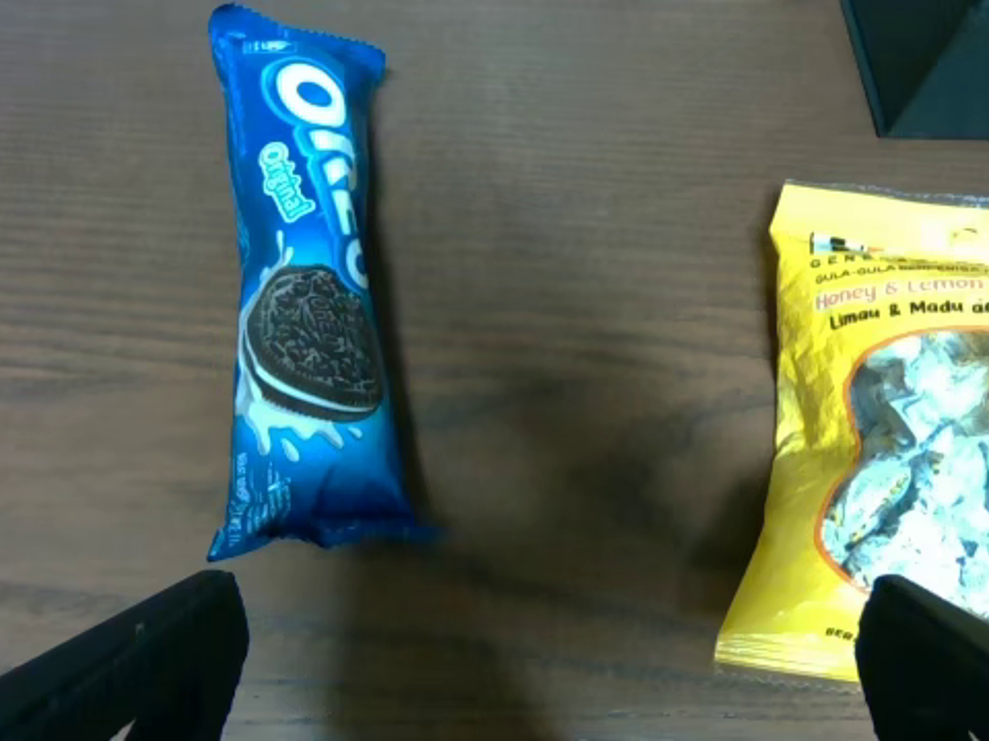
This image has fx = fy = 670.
> Should a stitched panorama frame go on the left or right edge to reveal more space on the blue Oreo pack seen at (x=316, y=453)'s side of the gripper?
A) right B) left
B)
> To tow the yellow sweet bag seen at (x=965, y=301) closer to the centre of the photo, which side of it should the rope be tied to, left or right?
A) right B) left
B)
